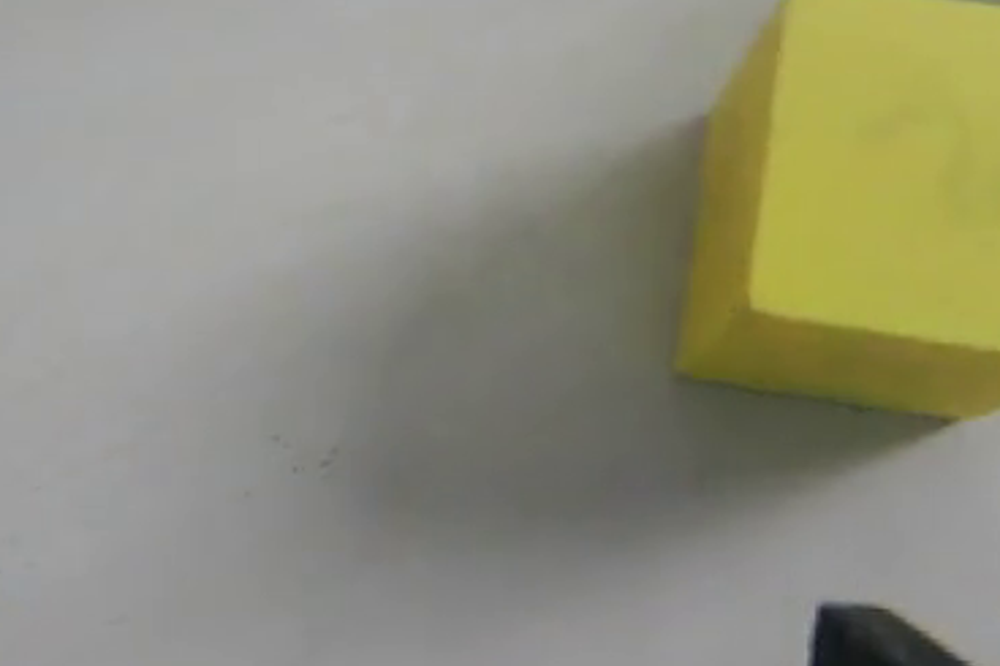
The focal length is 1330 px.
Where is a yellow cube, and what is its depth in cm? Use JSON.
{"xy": [917, 216], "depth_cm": 22.2}
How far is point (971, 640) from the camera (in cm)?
26.6
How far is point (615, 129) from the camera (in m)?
0.289
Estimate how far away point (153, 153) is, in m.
0.289
